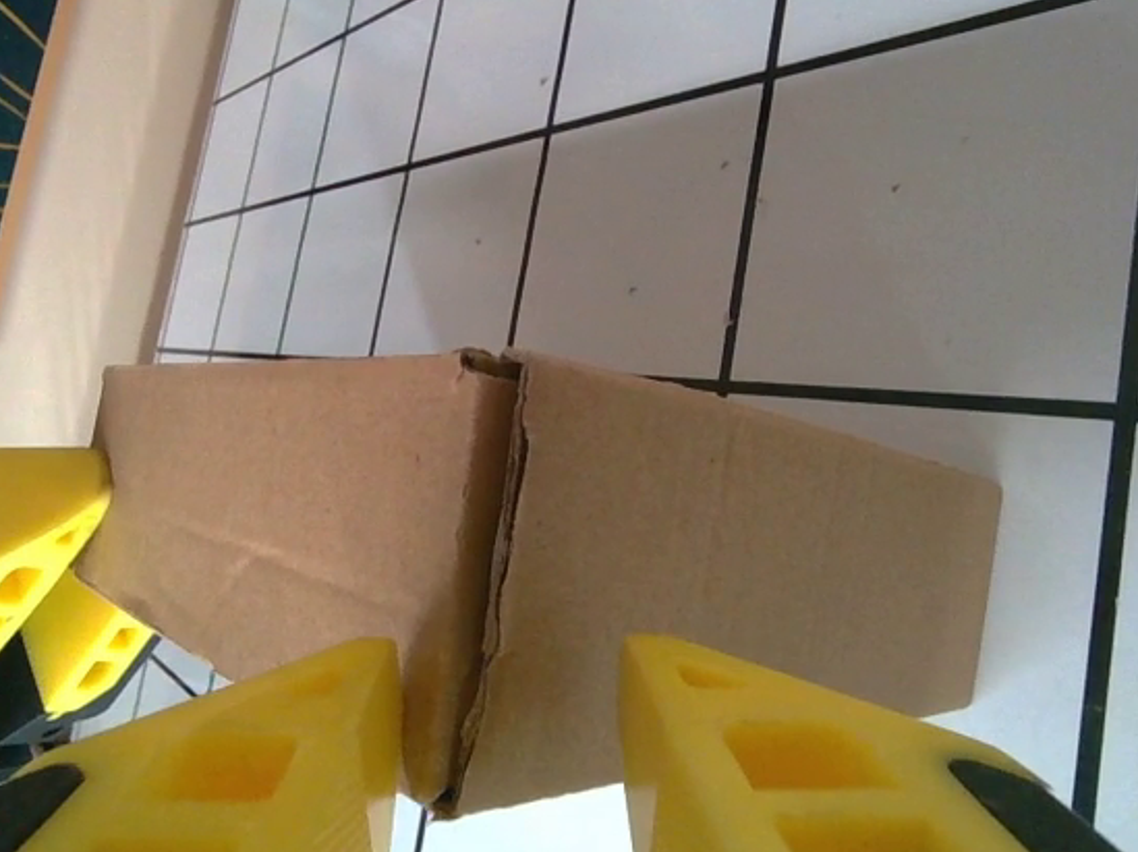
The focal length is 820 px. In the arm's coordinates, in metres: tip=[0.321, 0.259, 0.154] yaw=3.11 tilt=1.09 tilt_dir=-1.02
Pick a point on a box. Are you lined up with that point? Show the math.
Box: at (506, 515)
Spot straight below the gripper: (508, 682)
Offset right in the image: about 0.006 m
Offset up in the image: about 0.018 m
Image right, in the arm's axes = (cos(yaw), sin(yaw)) = (cos(3.11), sin(3.11)) = (-1.000, 0.032)
Image up, in the arm's axes = (-sin(yaw), cos(yaw)) = (-0.032, -1.000)
Move = offset right * image right + offset up * image up = 0.006 * (-1.000, 0.032) + 0.018 * (-0.032, -1.000) = (-0.007, -0.018) m
New position = tip + move = (0.321, 0.259) + (-0.007, -0.018) = (0.314, 0.241) m
Distance to move = sqrt((-0.007)^2 + (-0.018)^2) = 0.019 m
Lined up (within 0.02 m)? 0.019 < 0.02, so yes
